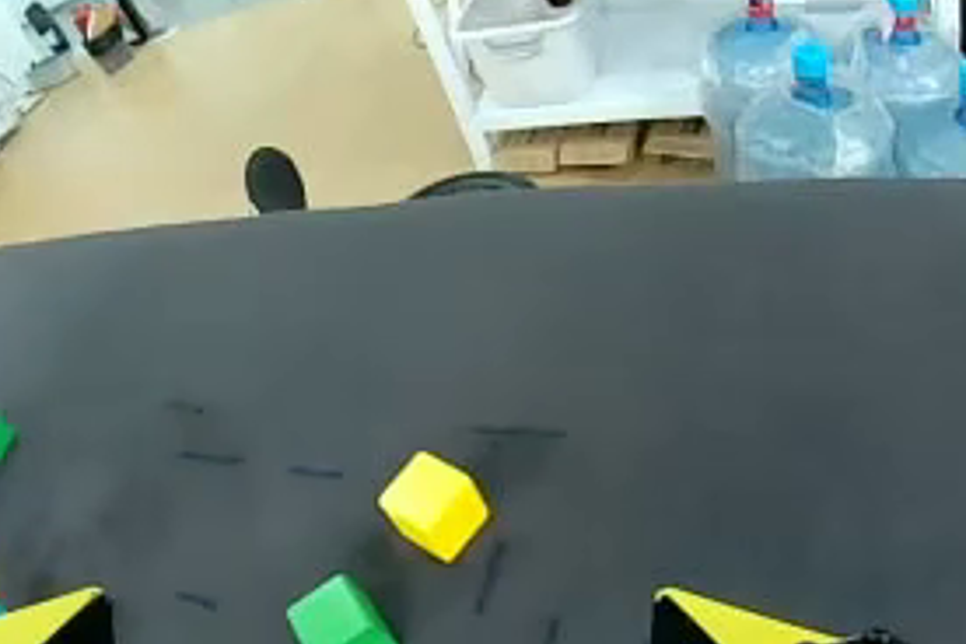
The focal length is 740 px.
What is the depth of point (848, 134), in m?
0.91
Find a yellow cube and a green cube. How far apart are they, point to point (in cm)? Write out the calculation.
Yellow cube: pixel (435, 505), depth ~ 29.8 cm
Green cube: pixel (341, 631), depth ~ 27.4 cm
Difference across the image ~ 6.0 cm
Depth difference = 29.8 - 27.4 = 2.4 cm
Total distance = sqrt(difference across the image**2 + depth difference**2) = sqrt(6.0**2 + 2.4**2) = 6.5 cm
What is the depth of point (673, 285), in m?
0.37
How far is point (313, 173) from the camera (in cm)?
221.1
